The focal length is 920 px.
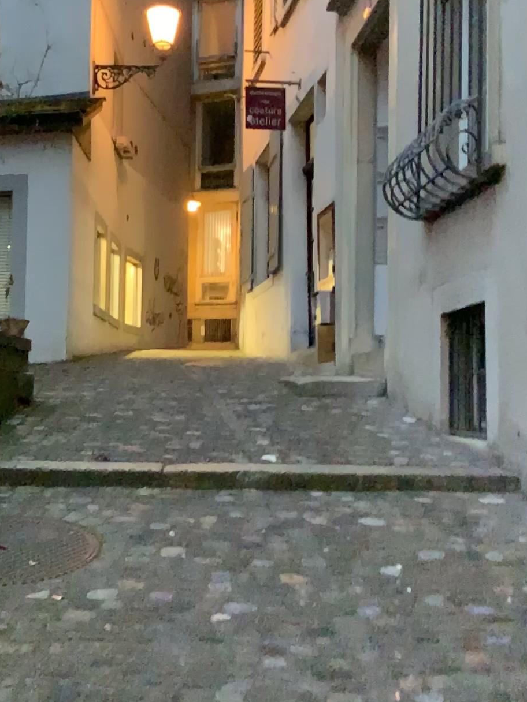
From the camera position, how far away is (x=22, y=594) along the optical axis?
9.86 ft

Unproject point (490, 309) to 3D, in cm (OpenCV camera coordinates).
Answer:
(122, -22, 498)

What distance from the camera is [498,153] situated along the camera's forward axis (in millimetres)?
4729

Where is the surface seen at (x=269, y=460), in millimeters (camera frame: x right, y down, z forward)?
(29, 562, 4689)

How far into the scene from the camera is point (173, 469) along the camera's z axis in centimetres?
448

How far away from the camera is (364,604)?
3.10m

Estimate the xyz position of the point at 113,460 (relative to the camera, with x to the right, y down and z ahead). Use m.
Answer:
(-0.74, 0.54, 4.53)

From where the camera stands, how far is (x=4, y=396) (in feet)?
16.2

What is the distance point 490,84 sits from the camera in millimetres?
4785

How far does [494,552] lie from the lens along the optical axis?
11.9 ft

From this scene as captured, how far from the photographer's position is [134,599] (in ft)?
9.94

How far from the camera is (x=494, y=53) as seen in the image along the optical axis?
15.6 ft
